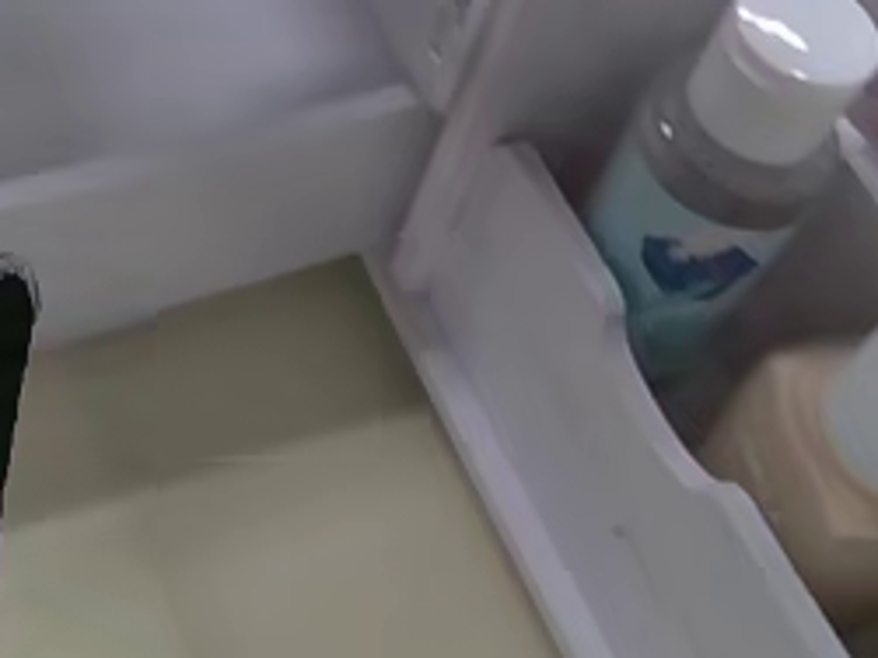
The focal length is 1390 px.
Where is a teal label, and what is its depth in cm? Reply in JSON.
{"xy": [680, 267], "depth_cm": 22.5}
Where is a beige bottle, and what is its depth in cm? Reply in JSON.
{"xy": [876, 446], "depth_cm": 19.9}
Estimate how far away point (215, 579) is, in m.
0.246
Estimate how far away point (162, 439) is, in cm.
26.0
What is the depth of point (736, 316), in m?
0.242
